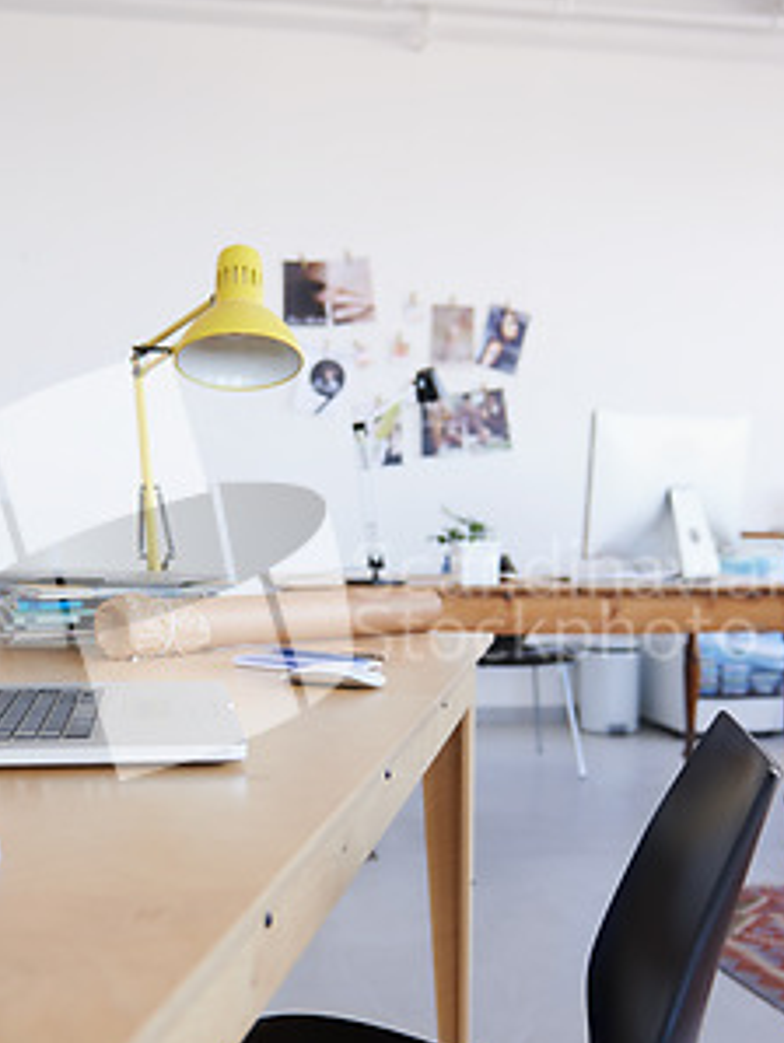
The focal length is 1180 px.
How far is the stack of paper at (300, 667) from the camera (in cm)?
134.2
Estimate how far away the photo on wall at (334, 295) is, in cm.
472.7
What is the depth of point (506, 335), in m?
4.820
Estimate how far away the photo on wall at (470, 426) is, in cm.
482.8
